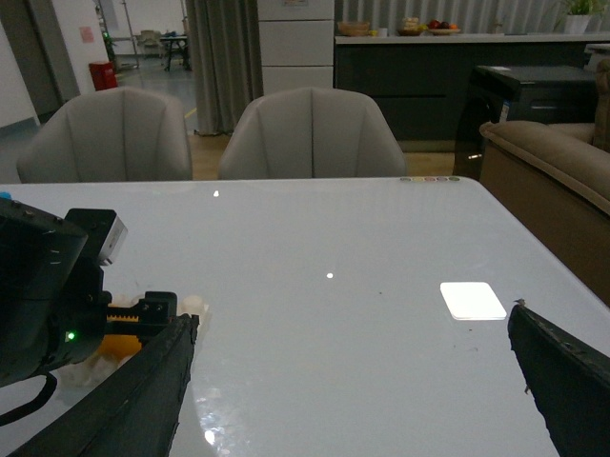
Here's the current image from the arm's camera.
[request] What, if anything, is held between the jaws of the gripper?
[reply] Nothing
[request] The spot at column 390, row 407 is how far from the camera? I need it in millimeters.
[reply] It's roughly 371 mm from the lens.
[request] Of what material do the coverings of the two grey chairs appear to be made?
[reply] Fabric
[request] Is the table located at column 381, row 344 more than 1000 mm from where the picture was taken? Yes or no?
[reply] No.
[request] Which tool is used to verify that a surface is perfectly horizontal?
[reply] A spirit level
[request] How far is the spot at column 144, row 301 from the table located at column 381, row 344? I need it in millimeters.
[reply] Straight line: 266 mm.
[request] What depth does the camera see the spot at column 144, row 301 at? I need it in millimeters.
[reply] Close to 328 mm.
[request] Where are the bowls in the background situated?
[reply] The bowls are on the kitchen counter.
